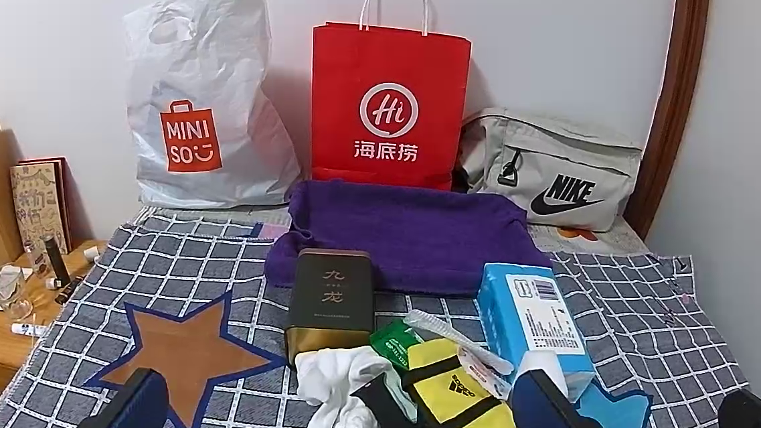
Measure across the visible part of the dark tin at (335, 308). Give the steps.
Actual span: about 7.8 cm
Edge pixels: (288, 308), (374, 308)
Apparent span = 374 - 288 = 86 px
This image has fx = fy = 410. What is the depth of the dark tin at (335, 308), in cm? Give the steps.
Depth = focal length * actual span / apparent span = 410 * 7.8 / 86 = 37.2 cm
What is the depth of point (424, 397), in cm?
29.9
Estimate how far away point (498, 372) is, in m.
0.332
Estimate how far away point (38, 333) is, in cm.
57.7
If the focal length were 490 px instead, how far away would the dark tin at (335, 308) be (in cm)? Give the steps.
Depth = focal length * actual span / apparent span = 490 * 7.8 / 86 = 44.4 cm
